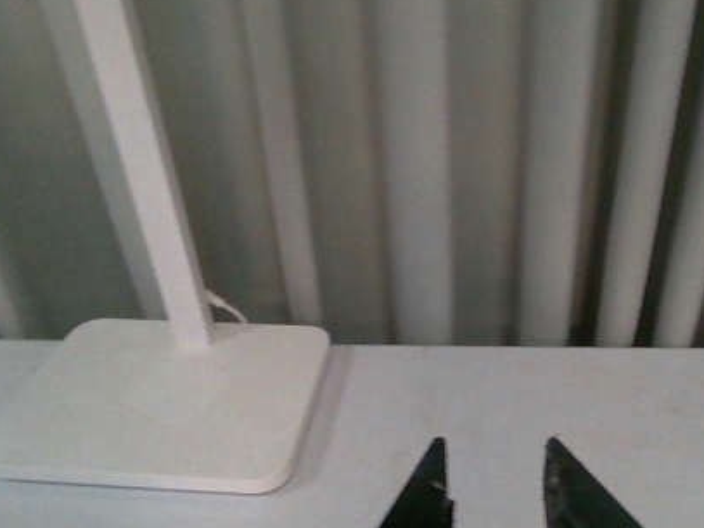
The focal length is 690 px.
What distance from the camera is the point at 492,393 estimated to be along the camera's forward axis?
0.489 metres

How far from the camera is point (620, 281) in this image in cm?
50.2

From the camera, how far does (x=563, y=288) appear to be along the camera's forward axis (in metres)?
0.522

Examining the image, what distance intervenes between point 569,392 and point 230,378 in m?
0.244

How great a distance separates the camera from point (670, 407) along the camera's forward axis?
45.9 cm

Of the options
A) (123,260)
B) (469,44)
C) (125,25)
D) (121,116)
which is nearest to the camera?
(125,25)

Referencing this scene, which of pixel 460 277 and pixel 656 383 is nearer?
pixel 656 383

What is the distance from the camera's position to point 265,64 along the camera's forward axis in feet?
1.596

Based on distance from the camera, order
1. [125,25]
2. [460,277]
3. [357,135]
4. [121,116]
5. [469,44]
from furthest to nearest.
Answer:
[460,277] → [357,135] → [469,44] → [121,116] → [125,25]

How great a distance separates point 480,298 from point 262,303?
18.7 cm

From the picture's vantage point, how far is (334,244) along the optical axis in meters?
0.561

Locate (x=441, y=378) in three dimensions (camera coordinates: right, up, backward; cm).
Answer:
(6.8, -8.6, -51.0)

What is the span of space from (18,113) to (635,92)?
45.0cm

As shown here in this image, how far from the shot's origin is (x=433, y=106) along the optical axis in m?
0.481

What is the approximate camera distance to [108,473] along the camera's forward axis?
42.8cm

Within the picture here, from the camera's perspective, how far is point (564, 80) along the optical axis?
0.450 m

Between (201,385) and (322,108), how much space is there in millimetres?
216

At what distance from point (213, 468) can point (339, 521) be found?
8.5 cm

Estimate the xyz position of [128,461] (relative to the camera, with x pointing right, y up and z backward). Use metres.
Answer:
(-0.137, -0.122, -0.433)

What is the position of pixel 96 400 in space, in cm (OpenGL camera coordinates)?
(-17.5, -9.4, -48.7)

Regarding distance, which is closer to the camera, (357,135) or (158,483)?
(158,483)

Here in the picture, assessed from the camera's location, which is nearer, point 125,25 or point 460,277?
point 125,25

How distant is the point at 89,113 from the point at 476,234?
11.76 inches
